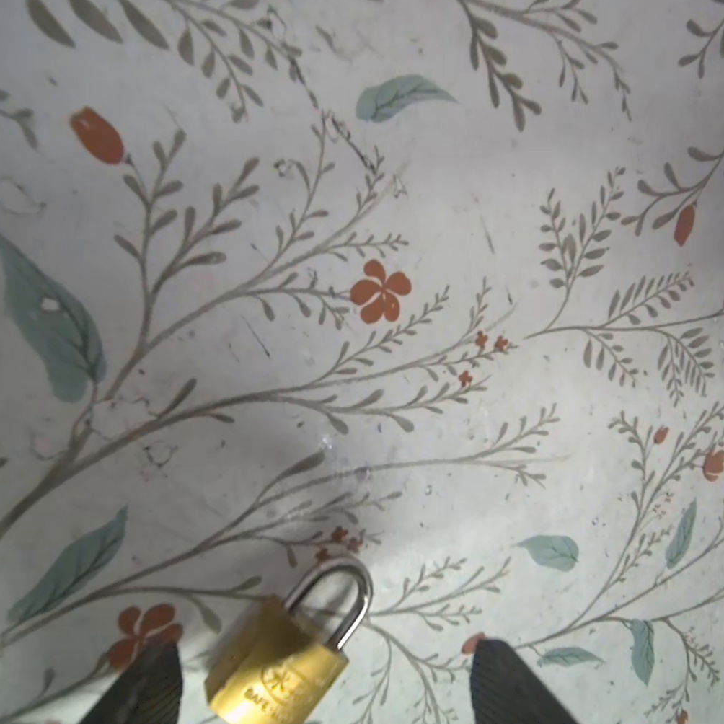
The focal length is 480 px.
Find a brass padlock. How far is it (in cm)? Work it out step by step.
Location: (277, 669)
Endpoints: (255, 613), (338, 675)
Apparent size = sqrt((338 - 255)^2 + (675 - 613)^2) = 104 px
Actual size ≈ 2.3 cm
Depth = focal length * actual size / apparent size = 480 * 2.3 / 104 = 10.6 cm
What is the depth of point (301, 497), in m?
0.113
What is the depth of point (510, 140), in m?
0.117
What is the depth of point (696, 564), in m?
0.177
